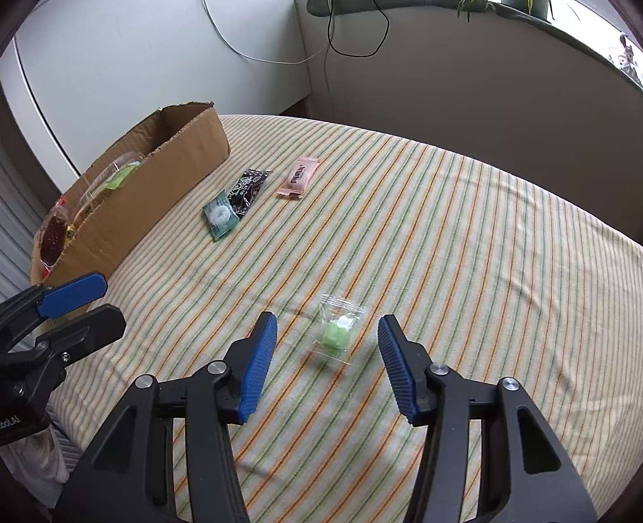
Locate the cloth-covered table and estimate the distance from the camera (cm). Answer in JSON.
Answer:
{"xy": [467, 263], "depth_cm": 14.4}

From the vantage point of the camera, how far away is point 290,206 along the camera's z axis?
191 mm

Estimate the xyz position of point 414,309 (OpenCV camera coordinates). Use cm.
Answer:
(5.2, 2.7, 13.4)

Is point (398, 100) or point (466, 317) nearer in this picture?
point (466, 317)

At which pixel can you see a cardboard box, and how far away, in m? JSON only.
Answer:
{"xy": [158, 200], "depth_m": 0.196}

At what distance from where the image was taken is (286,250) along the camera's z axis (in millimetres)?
169

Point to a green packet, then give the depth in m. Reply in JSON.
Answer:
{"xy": [220, 214], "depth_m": 0.190}

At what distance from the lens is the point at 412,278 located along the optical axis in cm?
14.5

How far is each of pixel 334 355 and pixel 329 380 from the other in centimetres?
1.4

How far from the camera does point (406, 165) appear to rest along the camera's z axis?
0.200 metres

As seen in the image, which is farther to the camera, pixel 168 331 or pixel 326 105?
pixel 326 105

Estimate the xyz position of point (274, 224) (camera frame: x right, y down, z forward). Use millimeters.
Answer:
(-34, -27, 183)

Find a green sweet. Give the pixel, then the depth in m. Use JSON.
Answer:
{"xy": [335, 335], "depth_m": 0.132}

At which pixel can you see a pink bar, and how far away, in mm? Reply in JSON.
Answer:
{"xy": [299, 177], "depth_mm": 200}

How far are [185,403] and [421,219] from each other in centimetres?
17.0

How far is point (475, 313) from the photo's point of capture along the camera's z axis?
0.126 meters

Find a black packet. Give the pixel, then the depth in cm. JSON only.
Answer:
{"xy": [248, 188], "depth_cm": 19.5}

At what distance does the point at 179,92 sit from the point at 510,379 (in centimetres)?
54.3

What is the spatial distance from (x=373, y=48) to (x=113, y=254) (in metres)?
0.630

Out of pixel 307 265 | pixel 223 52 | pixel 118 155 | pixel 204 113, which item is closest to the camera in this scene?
pixel 307 265

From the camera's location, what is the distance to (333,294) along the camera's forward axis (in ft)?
0.481

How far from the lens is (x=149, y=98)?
285 mm

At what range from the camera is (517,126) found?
0.375 metres
